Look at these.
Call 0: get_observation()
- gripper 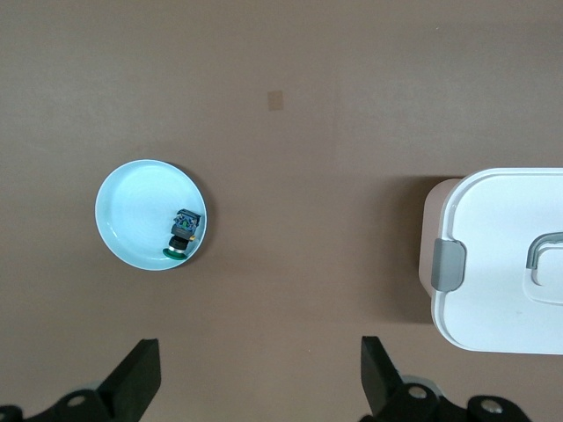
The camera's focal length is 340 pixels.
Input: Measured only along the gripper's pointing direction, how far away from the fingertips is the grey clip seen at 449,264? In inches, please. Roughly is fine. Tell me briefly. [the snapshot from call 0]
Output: About 10 inches.
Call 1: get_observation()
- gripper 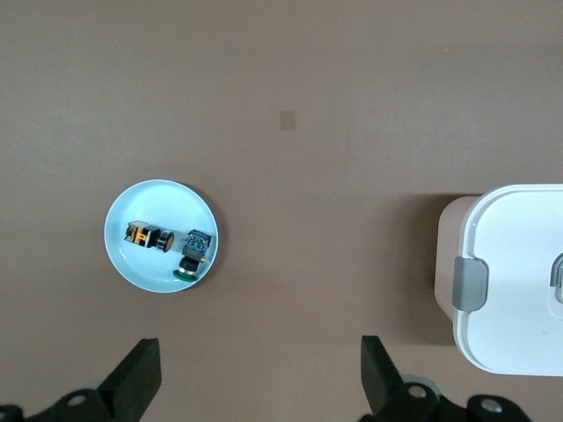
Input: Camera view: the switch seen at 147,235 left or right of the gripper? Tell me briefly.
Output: The switch seen at 147,235? left.
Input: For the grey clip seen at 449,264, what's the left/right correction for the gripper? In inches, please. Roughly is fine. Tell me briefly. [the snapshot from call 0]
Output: Best guess: 8 inches to the right.
